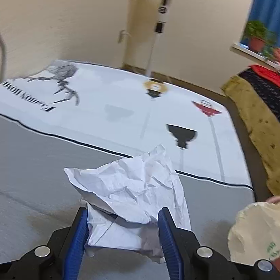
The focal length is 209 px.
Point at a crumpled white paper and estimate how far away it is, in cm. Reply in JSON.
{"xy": [134, 200], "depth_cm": 13.1}
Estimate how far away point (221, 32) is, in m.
1.134
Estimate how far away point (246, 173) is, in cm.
29.7
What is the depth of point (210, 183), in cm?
27.1
